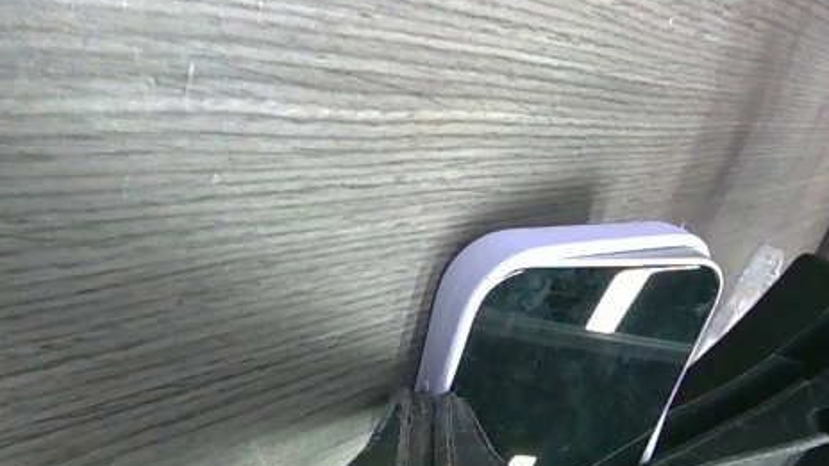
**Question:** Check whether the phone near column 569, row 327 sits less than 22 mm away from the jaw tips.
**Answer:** no

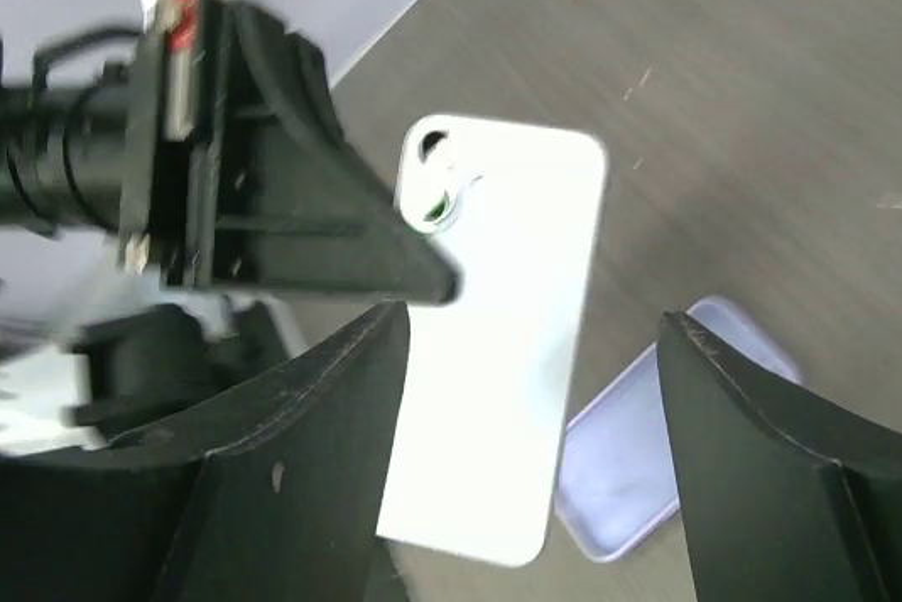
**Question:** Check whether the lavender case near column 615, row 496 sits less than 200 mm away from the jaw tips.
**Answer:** no

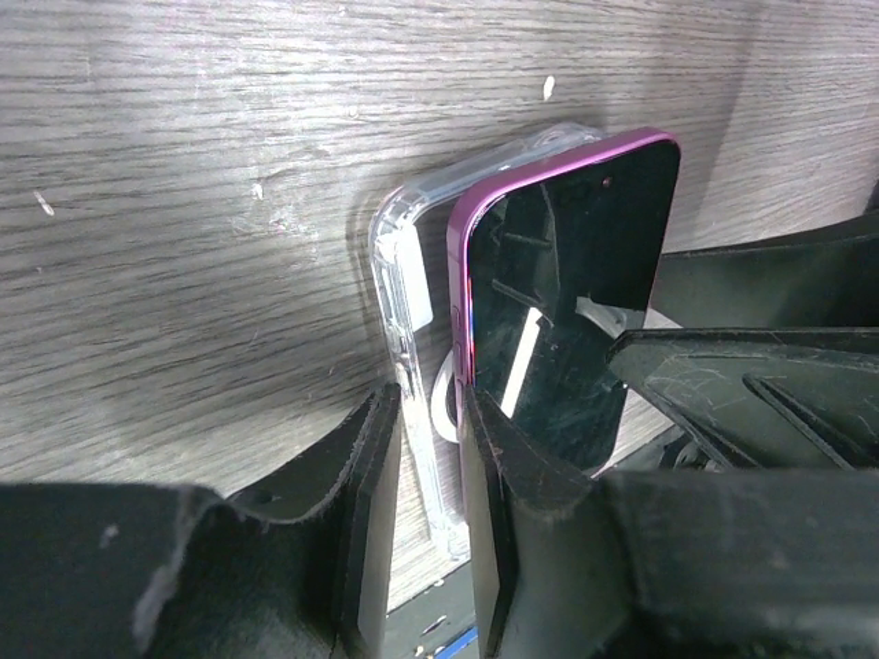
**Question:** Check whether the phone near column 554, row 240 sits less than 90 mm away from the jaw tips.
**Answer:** yes

